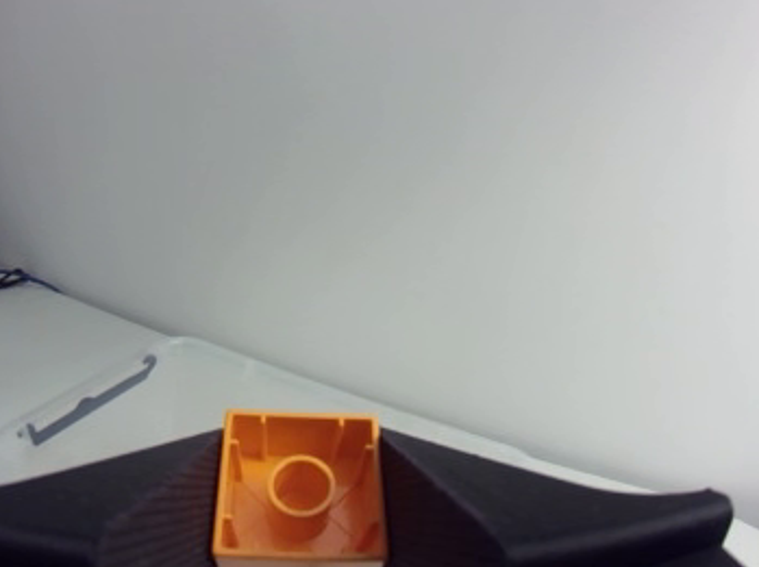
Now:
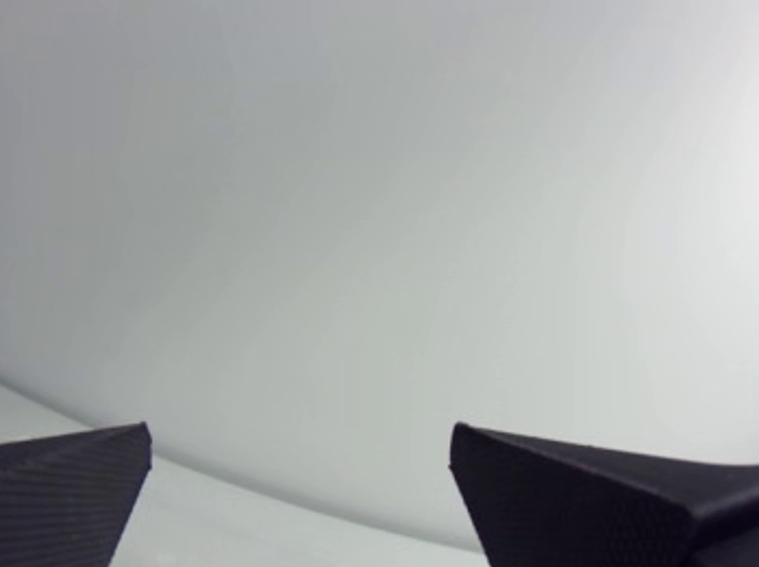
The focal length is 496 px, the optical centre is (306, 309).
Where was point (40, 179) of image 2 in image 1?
[161, 107]
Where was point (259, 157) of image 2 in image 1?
[394, 66]
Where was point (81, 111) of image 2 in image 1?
[201, 37]
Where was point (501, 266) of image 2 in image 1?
[641, 169]
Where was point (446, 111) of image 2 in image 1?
[574, 16]
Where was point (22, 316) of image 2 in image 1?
[147, 247]
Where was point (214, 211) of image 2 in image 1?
[351, 122]
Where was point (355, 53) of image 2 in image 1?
out of view
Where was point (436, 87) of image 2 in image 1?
out of view
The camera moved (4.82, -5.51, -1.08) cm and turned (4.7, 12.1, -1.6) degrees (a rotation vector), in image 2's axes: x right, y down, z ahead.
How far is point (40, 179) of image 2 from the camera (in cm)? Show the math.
In image 1: (161, 107)
Lens distortion: too large to triangulate
Depth by eye ~ 60.1 cm
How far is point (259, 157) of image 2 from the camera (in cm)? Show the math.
In image 1: (394, 66)
Lens distortion: too large to triangulate
Depth by eye ~ 53.6 cm
